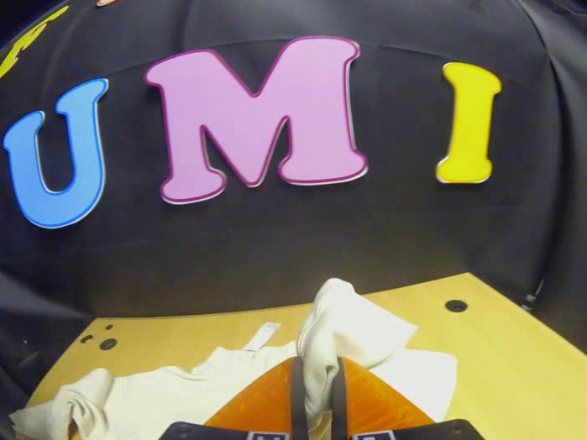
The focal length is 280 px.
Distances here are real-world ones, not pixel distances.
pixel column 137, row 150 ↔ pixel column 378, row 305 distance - 64.2 cm.
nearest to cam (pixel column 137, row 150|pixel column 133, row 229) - Pixel column 137, row 150.
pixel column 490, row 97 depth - 42.3 cm.
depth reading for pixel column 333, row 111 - 42.2 cm.
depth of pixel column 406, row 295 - 61.7 cm.
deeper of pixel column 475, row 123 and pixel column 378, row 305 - Pixel column 378, row 305.
